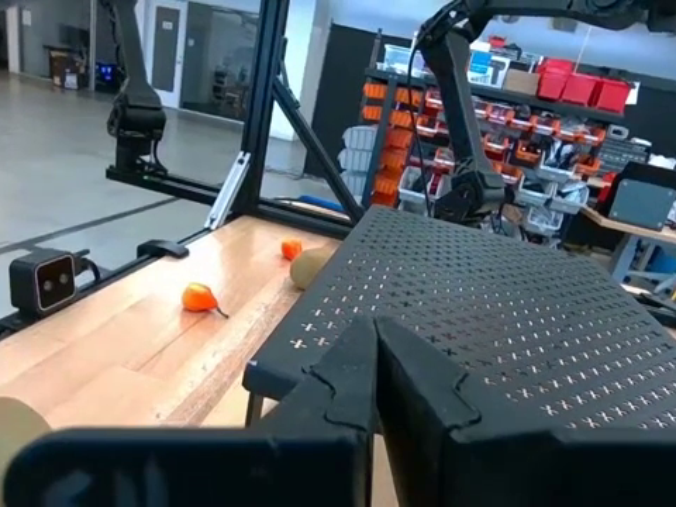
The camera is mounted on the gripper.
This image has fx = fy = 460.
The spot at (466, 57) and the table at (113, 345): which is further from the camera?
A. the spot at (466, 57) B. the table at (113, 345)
A.
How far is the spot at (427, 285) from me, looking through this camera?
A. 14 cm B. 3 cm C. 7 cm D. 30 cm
D.
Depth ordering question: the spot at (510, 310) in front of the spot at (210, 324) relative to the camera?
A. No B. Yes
B.
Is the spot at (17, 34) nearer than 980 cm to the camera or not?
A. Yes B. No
A.
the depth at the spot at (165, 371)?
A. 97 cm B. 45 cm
B.
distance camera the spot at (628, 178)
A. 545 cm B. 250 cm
B.
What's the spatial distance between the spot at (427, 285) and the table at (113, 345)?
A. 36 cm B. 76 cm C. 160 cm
A.
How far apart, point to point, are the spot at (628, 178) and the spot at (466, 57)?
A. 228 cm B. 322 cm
A.
